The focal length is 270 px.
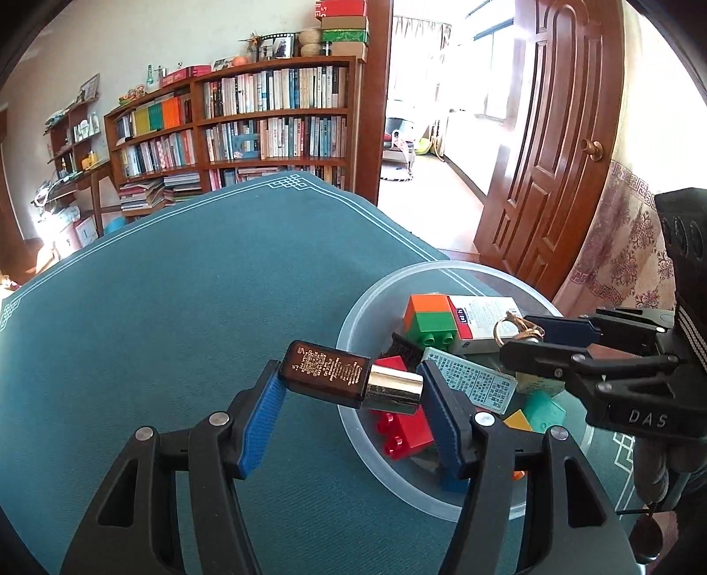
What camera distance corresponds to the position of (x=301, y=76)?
91.8cm

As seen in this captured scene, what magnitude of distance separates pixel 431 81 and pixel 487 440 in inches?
197.78

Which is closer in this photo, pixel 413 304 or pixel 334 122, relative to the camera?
pixel 413 304

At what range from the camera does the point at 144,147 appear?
3.732 ft

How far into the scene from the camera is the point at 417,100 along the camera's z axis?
357.7 centimetres

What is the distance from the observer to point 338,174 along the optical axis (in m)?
1.240

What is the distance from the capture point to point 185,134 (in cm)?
110.0

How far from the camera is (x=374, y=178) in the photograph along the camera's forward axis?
1394mm

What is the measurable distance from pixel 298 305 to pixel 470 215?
8.046 ft

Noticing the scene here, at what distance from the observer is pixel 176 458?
0.057 meters

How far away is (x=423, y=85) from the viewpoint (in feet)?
11.125

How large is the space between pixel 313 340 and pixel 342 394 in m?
0.125

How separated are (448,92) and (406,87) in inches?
27.69

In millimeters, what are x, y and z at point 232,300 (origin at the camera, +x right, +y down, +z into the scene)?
(-115, 5, 251)

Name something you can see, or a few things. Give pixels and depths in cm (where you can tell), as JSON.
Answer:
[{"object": "clear plastic bowl", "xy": [354, 438]}, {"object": "bookcase", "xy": [265, 115], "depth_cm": 103.6}, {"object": "teal cloth", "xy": [177, 310], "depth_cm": 23.6}, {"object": "silver cap", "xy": [395, 389], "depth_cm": 10.1}]

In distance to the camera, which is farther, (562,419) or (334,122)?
(334,122)

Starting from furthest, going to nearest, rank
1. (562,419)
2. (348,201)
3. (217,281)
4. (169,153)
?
(169,153), (348,201), (217,281), (562,419)

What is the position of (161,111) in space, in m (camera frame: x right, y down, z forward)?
(-1.078, -1.055, 1.004)
